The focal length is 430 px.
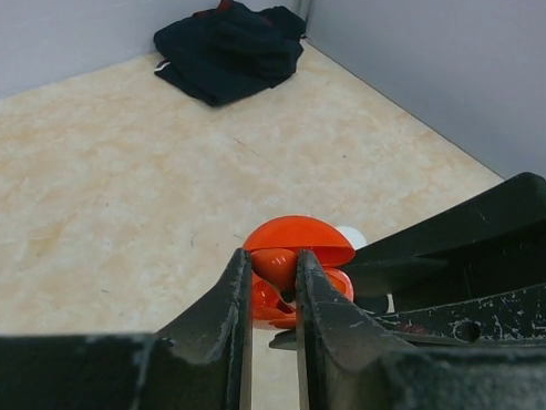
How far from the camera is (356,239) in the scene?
482 millimetres

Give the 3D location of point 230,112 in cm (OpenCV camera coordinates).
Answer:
(-6.1, -13.4, 62.7)

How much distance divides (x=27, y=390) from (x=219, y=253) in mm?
441

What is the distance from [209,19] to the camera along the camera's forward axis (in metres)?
0.665

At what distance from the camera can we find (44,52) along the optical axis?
0.584 m

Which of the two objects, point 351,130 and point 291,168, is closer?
point 291,168

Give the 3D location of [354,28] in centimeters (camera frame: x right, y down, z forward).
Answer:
(15.0, -32.3, 78.8)

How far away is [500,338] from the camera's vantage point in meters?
0.157

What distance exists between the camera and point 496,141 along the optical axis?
678 millimetres

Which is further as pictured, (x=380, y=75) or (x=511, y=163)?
(x=380, y=75)

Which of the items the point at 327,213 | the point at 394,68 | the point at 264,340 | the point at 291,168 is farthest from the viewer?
the point at 394,68

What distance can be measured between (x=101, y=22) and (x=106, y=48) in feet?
0.131

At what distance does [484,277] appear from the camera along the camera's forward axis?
0.610 feet

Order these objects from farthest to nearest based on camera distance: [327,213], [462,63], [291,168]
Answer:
[462,63] → [291,168] → [327,213]

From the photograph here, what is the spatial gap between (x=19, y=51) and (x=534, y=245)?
2.045 feet

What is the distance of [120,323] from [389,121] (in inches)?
18.95

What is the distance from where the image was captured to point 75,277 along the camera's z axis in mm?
427

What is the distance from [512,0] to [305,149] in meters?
0.343

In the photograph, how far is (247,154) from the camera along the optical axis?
0.576 m

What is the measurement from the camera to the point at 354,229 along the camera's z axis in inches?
19.38

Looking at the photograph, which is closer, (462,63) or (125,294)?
(125,294)

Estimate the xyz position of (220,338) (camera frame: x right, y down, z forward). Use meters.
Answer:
(-0.009, 0.024, 0.078)

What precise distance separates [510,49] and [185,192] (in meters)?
0.493
